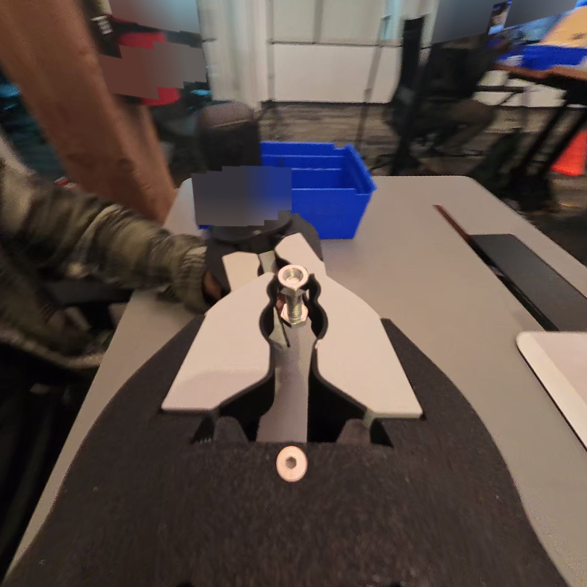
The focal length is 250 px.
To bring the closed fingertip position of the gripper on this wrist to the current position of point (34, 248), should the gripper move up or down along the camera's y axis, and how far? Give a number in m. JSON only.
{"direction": "up", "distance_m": 0.049}

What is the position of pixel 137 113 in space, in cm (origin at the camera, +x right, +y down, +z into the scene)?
(-38.0, -43.9, 60.0)

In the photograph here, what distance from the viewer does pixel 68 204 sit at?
0.33m

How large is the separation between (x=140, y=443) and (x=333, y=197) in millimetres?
397

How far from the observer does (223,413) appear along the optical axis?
0.06 m

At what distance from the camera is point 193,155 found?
218.6 centimetres

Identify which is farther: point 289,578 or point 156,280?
point 156,280

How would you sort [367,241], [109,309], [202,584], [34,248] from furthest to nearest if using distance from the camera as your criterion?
[109,309] → [367,241] → [34,248] → [202,584]

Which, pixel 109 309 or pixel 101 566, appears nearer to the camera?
pixel 101 566

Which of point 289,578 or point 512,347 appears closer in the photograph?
point 289,578

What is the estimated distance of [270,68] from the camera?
354.9cm

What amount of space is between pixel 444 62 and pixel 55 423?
2.40m

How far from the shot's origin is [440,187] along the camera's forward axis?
62.8cm

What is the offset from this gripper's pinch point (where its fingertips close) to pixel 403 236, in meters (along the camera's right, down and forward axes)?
(0.216, -0.102, 0.339)

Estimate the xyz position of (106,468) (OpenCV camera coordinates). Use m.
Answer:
(-0.039, 0.036, 0.051)

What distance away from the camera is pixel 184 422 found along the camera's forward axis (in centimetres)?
6.0

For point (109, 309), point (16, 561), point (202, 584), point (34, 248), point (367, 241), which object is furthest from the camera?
point (109, 309)

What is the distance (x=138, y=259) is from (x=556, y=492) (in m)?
0.51

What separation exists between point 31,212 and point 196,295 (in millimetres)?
226

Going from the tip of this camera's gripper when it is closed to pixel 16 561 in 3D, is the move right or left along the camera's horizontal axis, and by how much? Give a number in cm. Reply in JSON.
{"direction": "left", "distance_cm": 20.8}

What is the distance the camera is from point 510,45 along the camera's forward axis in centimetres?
165.1

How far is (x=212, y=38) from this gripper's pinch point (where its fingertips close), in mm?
4881

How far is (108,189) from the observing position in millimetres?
635

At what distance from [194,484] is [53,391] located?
35.7 centimetres

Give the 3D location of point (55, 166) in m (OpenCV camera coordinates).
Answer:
(-2.240, -1.196, 2.318)

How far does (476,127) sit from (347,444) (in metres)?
2.77

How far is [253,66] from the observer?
3.65m
